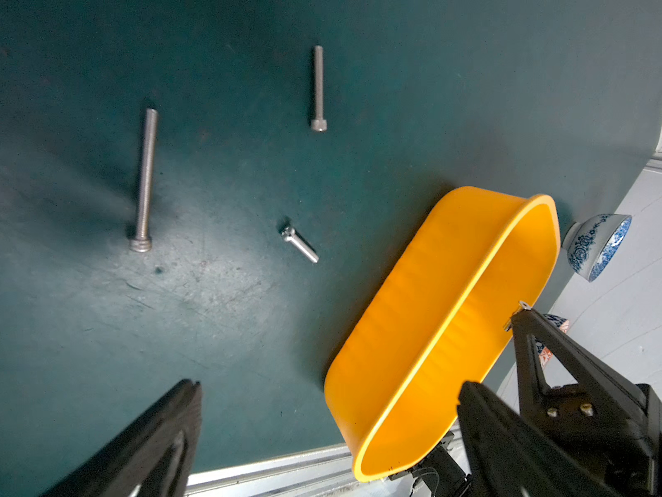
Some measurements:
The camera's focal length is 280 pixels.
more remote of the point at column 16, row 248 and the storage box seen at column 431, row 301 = storage box seen at column 431, row 301
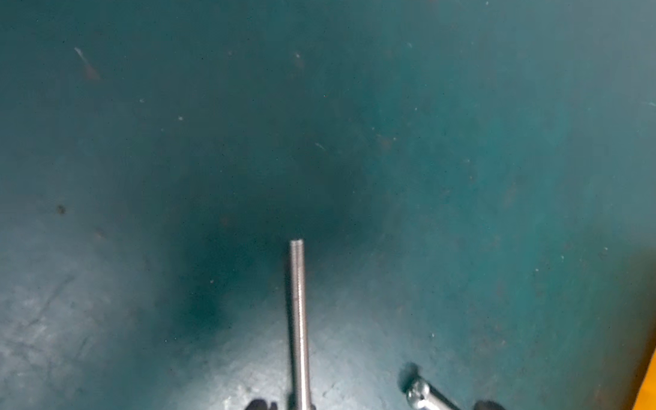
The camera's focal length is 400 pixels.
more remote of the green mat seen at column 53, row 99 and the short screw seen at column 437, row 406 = short screw
